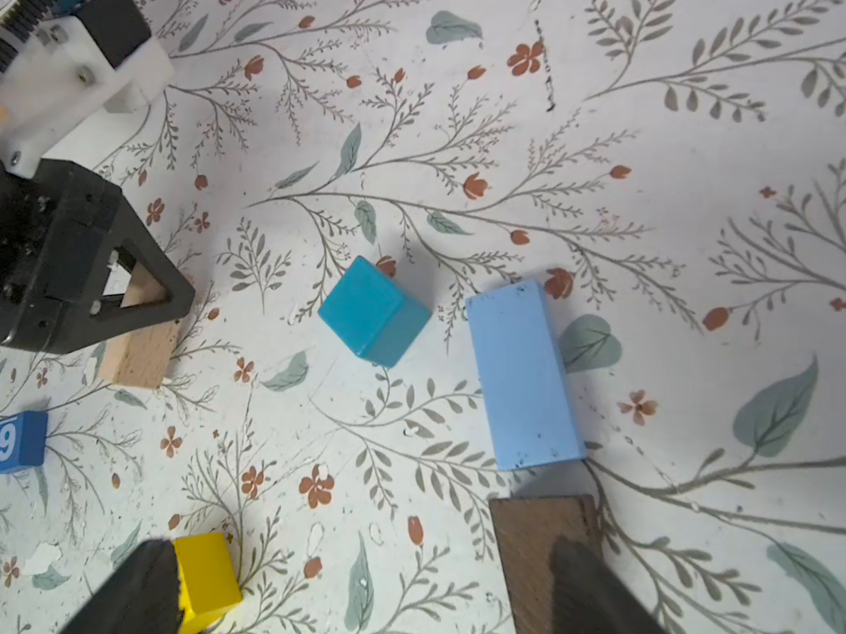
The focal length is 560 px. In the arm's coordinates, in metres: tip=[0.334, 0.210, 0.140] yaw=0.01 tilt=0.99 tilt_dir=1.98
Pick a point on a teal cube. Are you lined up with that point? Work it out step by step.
Teal cube: pixel (372, 315)
Going straight down, the gripper lands at: (524, 544)
Gap right in the picture ≈ -0.047 m
Gap up in the picture ≈ 0.075 m
Picture right, in the arm's axes = (cos(yaw), sin(yaw)) = (cos(0.01), sin(0.01)) = (1.000, 0.010)
Picture up, in the arm's axes = (-sin(yaw), cos(yaw)) = (-0.010, 1.000)
Move = gap right × picture right + gap up × picture up = -0.047 × (1.000, 0.010) + 0.075 × (-0.010, 1.000) = (-0.048, 0.075) m
New position = tip + move = (0.334, 0.210) + (-0.048, 0.075) = (0.286, 0.285) m
Length of the move = √((-0.048)² + 0.075²) = 0.089 m
Lined up (within 0.02 m)? 0.089 ≥ 0.02, so no
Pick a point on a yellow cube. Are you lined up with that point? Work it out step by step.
Yellow cube: pixel (211, 593)
Going straight down, the gripper lands at: (524, 544)
Gap right in the picture ≈ -0.133 m
Gap up in the picture ≈ -0.020 m
Picture right, in the arm's axes = (cos(yaw), sin(yaw)) = (cos(0.01), sin(0.01)) = (1.000, 0.010)
Picture up, in the arm's axes = (-sin(yaw), cos(yaw)) = (-0.010, 1.000)
Move = gap right × picture right + gap up × picture up = -0.133 × (1.000, 0.010) + (-0.020) × (-0.010, 1.000) = (-0.133, -0.021) m
New position = tip + move = (0.334, 0.210) + (-0.133, -0.021) = (0.201, 0.189) m
Length of the move = √((-0.133)² + (-0.021)²) = 0.135 m
Lined up (within 0.02 m)? 0.135 ≥ 0.02, so no
